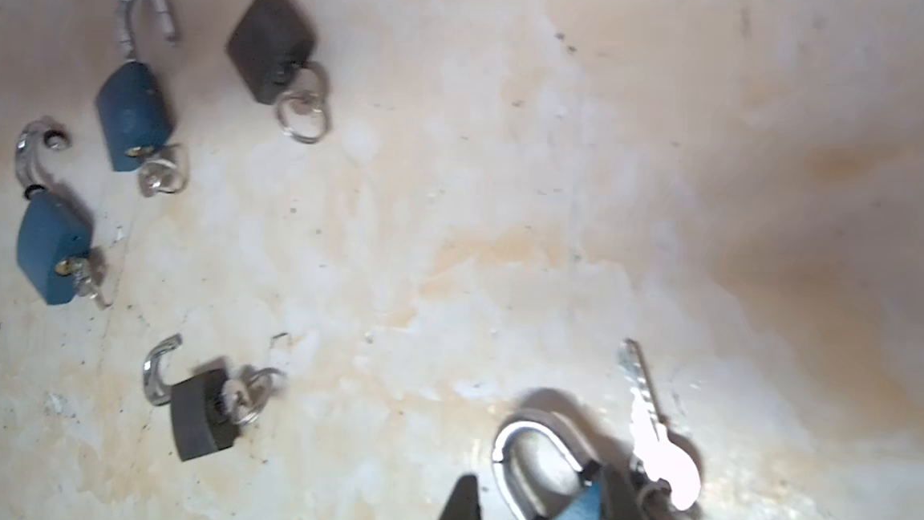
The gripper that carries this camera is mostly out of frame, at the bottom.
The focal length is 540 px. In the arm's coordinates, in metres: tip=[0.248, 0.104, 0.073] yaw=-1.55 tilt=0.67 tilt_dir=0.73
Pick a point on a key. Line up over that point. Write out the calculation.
Key: at (662, 457)
Spot straight below the gripper: (632, 399)
Error right in the picture: about 0.008 m
Error up in the picture: about -0.014 m
Picture right, in the arm's axes = (cos(yaw), sin(yaw)) = (cos(-1.55), sin(-1.55)) = (0.021, -1.000)
Picture up, in the arm's axes = (-sin(yaw), cos(yaw)) = (1.000, 0.021)
Move = error right * picture right + error up * picture up = 0.008 * (0.021, -1.000) + (-0.014) * (1.000, 0.021) = (-0.014, -0.008) m
Goal = tip + move = (0.248, 0.104) + (-0.014, -0.008) = (0.234, 0.096) m
Length of the move = sqrt((-0.014)^2 + (-0.008)^2) = 0.016 m
Lined up to begin with (within 0.02 m)? 0.016 < 0.02, so yes
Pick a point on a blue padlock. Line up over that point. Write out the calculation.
Blue padlock: at (53, 229)
Spot straight below the gripper: (632, 399)
Error right in the picture: about -0.301 m
Error up in the picture: about 0.043 m
Picture right, in the arm's axes = (cos(yaw), sin(yaw)) = (cos(-1.55), sin(-1.55)) = (0.021, -1.000)
Picture up, in the arm's axes = (-sin(yaw), cos(yaw)) = (1.000, 0.021)
Move = error right * picture right + error up * picture up = -0.301 * (0.021, -1.000) + 0.043 * (1.000, 0.021) = (0.037, 0.302) m
Goal = tip + move = (0.248, 0.104) + (0.037, 0.302) = (0.285, 0.406) m
Length of the move = sqrt(0.037^2 + 0.302^2) = 0.304 m
Lined up to begin with (within 0.02 m)? 0.304 >= 0.02, so no
